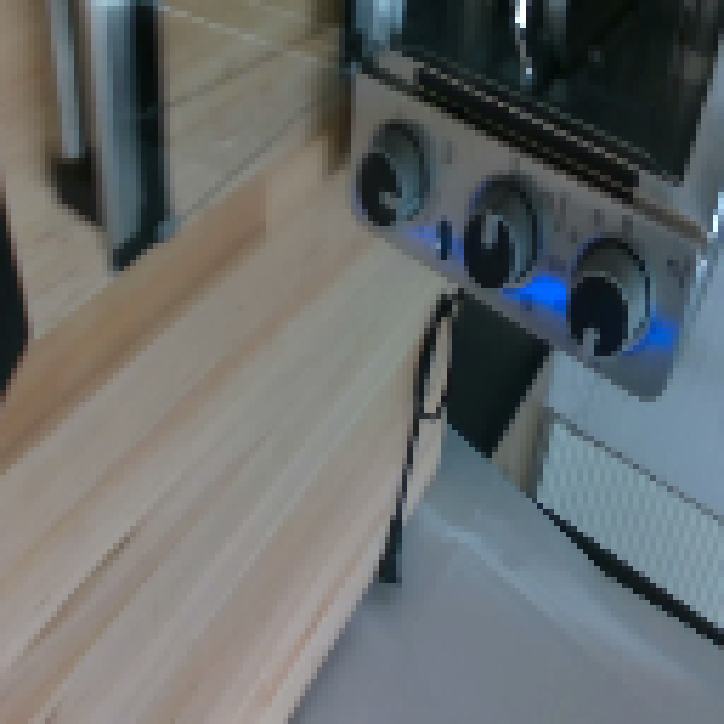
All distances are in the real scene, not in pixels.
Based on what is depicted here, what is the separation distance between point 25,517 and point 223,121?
0.168 metres

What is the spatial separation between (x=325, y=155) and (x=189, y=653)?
267mm

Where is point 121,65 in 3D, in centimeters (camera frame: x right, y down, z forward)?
(-8.5, -7.8, 24.9)

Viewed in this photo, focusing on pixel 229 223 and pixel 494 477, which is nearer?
pixel 229 223

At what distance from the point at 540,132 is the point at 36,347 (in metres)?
0.246

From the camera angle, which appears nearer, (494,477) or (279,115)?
(279,115)

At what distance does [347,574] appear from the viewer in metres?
0.690

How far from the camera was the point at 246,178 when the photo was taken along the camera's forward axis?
38.0 centimetres

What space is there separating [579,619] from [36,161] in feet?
2.228

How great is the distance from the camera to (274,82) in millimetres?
369

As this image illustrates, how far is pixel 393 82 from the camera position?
38.8cm

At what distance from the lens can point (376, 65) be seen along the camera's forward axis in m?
0.392

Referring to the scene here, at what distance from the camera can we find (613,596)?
800 mm

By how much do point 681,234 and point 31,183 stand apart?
0.914 ft

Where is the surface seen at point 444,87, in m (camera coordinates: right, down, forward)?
(0.043, -0.108, 0.371)

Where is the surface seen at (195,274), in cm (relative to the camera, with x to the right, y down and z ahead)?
(-9.0, -3.5, 37.7)

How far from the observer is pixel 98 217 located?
271mm

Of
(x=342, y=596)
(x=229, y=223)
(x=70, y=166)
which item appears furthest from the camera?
(x=342, y=596)

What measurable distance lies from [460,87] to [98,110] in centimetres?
19.0

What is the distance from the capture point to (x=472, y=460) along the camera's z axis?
885 millimetres

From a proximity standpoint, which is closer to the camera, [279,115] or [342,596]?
[279,115]

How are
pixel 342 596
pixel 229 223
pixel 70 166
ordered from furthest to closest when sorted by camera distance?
pixel 342 596 > pixel 229 223 > pixel 70 166

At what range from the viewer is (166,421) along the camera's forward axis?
390 mm
